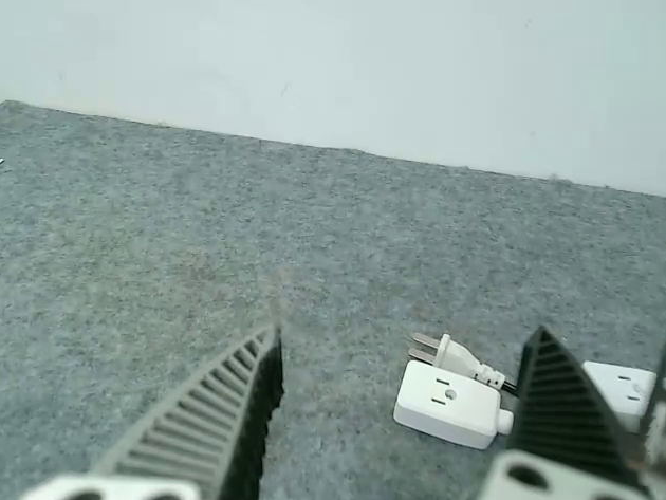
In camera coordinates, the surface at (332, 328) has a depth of 29 centimetres.
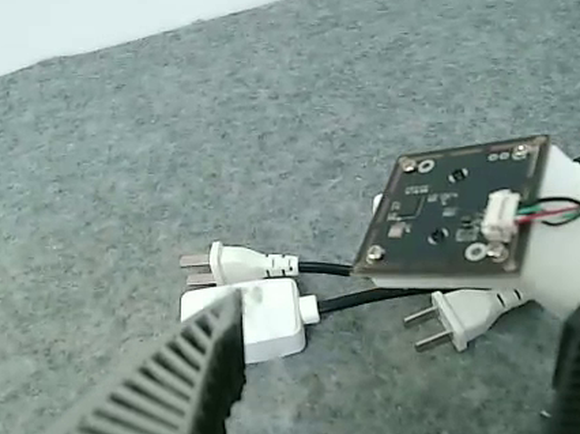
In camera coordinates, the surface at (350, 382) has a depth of 24 centimetres.
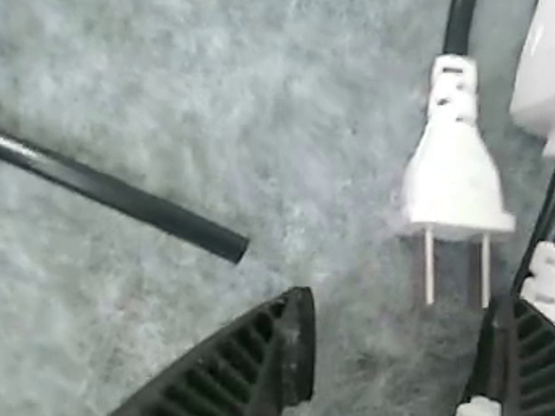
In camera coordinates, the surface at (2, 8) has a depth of 14 centimetres.
